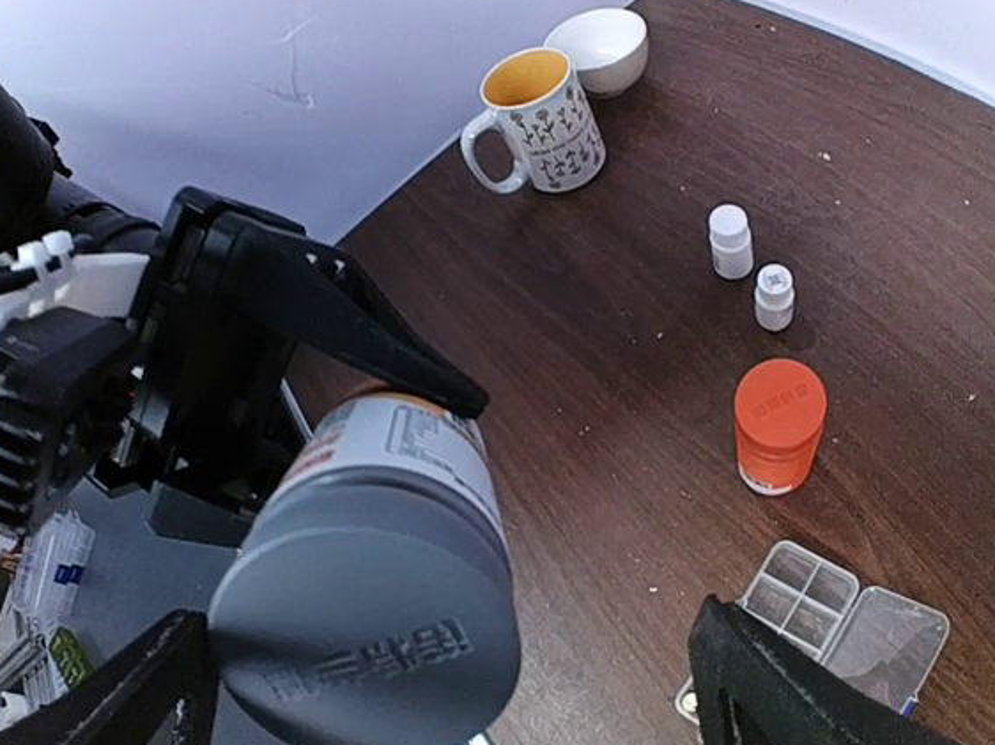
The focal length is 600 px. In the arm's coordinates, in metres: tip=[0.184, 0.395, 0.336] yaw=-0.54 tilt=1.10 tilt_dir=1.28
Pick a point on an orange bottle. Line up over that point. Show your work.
Orange bottle: at (779, 399)
Spot straight below the gripper: (454, 649)
Error right in the image ≈ 0.094 m
Error up in the image ≈ 0.125 m
Image right, in the arm's axes = (cos(yaw), sin(yaw)) = (cos(-0.54), sin(-0.54)) = (0.858, -0.514)
Image up, in the arm's axes = (-sin(yaw), cos(yaw)) = (0.514, 0.858)
Move = error right × image right + error up × image up = 0.094 × (0.858, -0.514) + 0.125 × (0.514, 0.858) = (0.145, 0.059) m
New position = tip + move = (0.184, 0.395) + (0.145, 0.059) = (0.329, 0.454) m
Length of the move = √(0.145² + 0.059²) = 0.157 m
Lined up before moving (within 0.02 m)? 0.157 ≥ 0.02, so no
